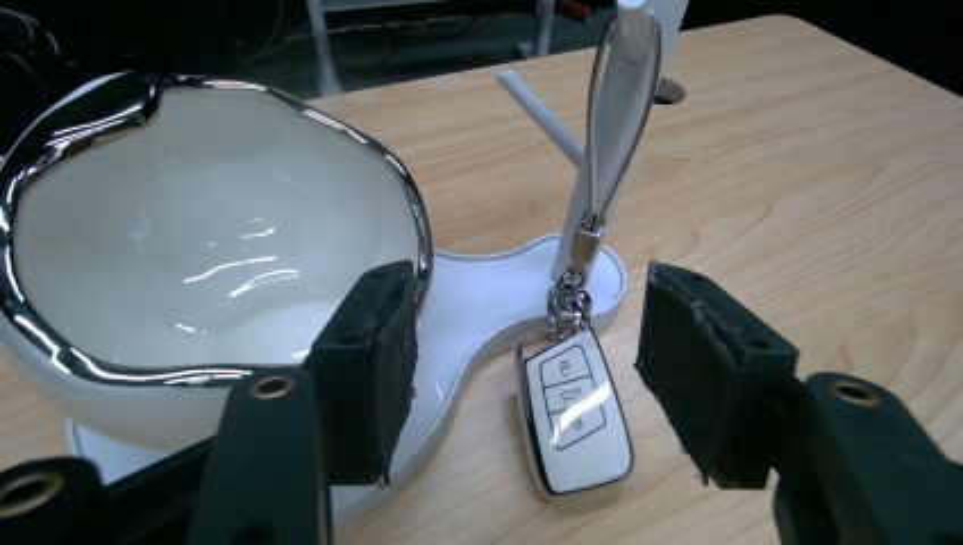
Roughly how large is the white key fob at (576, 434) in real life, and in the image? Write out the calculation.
Actual size ≈ 5.6 cm
Opposite edges: (553, 343), (589, 486)
Size in the image = sqrt((589 - 553)^2 + (486 - 343)^2) = 147 px
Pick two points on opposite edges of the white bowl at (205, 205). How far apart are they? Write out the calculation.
Actual size ≈ 12.6 cm
Opposite edges: (9, 350), (350, 128)
Size in the image = sqrt((350 - 9)^2 + (350 - 128)^2) = 407 px
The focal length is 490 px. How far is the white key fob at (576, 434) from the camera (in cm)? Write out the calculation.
Depth = focal length * actual size / size in the image = 490 * 5.6 / 147 = 18.7 cm
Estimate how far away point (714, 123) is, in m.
0.38
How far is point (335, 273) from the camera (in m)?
0.23
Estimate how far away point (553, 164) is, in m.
0.34
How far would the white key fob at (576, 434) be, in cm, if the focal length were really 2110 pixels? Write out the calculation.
Depth = focal length * actual size / size in the image = 2110 * 5.6 / 147 = 80.4 cm
